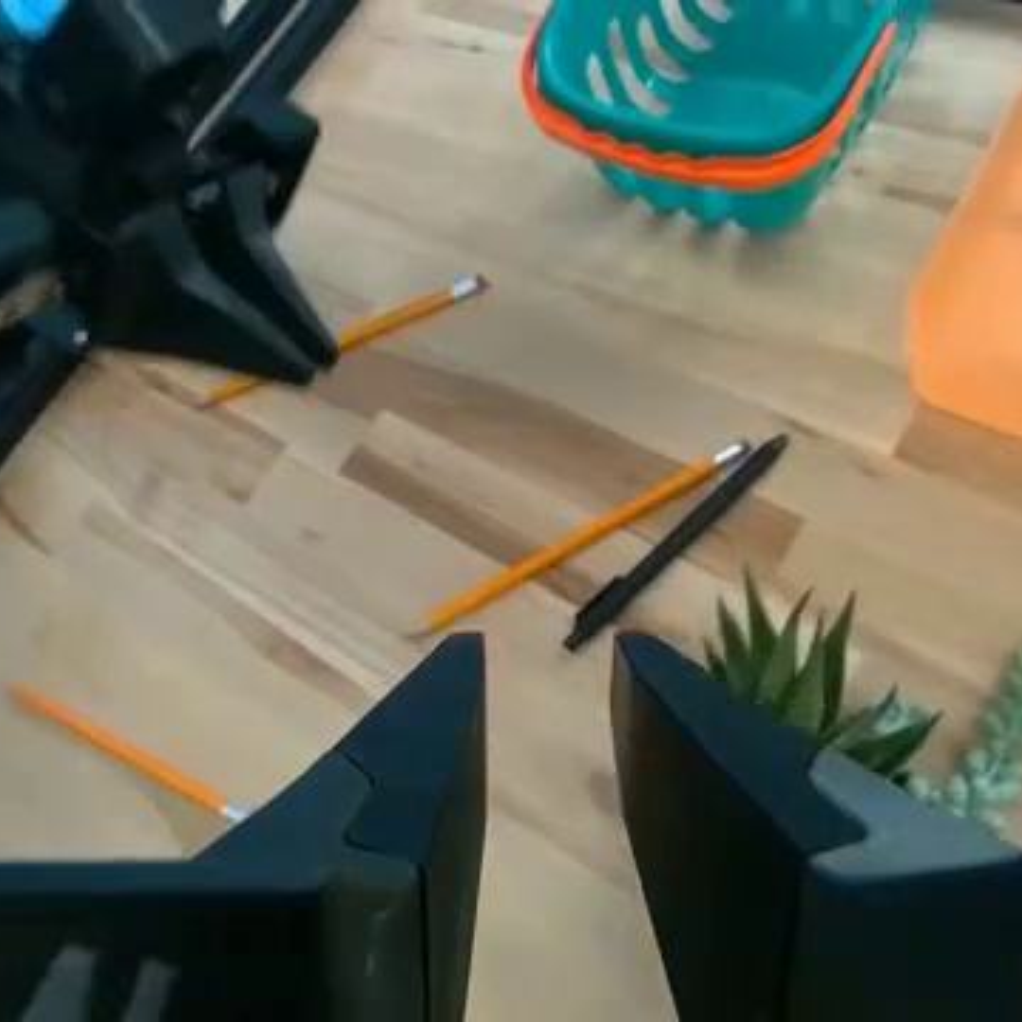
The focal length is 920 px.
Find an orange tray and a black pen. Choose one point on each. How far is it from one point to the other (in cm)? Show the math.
Orange tray: pixel (1012, 308), depth ~ 43.0 cm
Black pen: pixel (634, 580), depth ~ 43.1 cm
Gap in the image plane ~ 22.0 cm
Depth gap = 43.1 - 43.0 = 0.1 cm
Straight-line distance = sqrt(gap in the image plane**2 + depth gap**2) = sqrt(22.0**2 + 0.1**2) = 22.0 cm
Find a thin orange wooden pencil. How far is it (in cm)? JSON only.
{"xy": [469, 285], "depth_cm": 53.1}
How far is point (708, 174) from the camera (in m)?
0.415
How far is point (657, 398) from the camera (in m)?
0.470
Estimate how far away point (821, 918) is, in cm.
5.8
